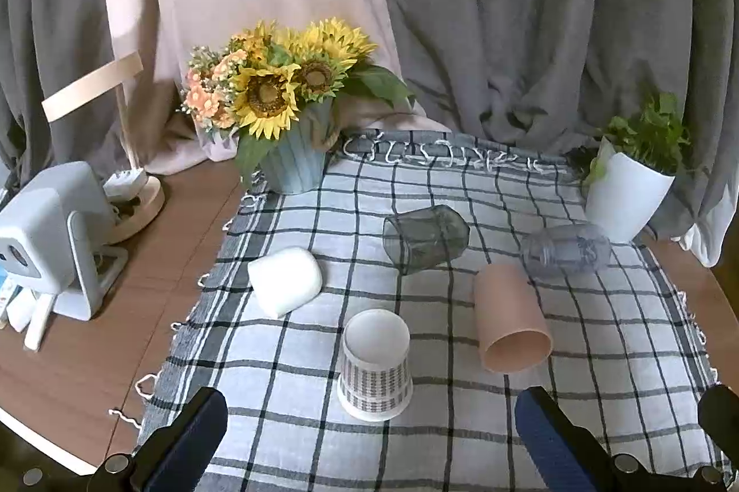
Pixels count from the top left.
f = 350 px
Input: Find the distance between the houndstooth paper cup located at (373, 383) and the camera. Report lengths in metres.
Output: About 0.273 m
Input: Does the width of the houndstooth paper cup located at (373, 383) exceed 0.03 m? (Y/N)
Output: Y
